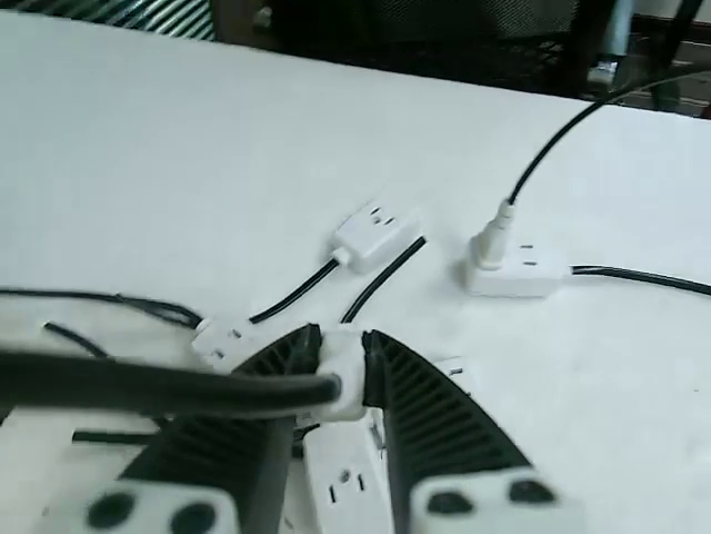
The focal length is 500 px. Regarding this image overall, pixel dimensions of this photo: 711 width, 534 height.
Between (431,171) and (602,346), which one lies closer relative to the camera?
(602,346)

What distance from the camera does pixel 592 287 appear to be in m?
0.287

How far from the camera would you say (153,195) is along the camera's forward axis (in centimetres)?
33.9

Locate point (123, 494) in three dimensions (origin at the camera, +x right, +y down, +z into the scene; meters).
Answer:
(-0.035, 0.033, 0.073)

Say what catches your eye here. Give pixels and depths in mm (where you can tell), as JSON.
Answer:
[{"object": "black cord", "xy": [168, 384]}, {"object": "outlet", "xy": [339, 482], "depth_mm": 209}]

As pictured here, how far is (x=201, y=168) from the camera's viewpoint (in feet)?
1.167

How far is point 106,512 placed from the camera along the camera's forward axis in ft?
0.233

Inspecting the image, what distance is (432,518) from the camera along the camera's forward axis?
2.87 inches

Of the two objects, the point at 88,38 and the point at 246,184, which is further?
the point at 88,38

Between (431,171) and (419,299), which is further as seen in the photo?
(431,171)

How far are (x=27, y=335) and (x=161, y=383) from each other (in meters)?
0.254

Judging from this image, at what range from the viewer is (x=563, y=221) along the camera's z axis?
0.318 m

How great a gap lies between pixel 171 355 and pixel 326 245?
0.354 feet

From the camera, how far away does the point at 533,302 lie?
0.924 ft

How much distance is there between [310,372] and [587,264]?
0.230 m

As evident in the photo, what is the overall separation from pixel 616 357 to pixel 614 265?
63mm

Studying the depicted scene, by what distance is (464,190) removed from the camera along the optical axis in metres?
0.338

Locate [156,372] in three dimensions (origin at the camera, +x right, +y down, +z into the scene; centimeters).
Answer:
(-2.9, 1.5, 7.0)
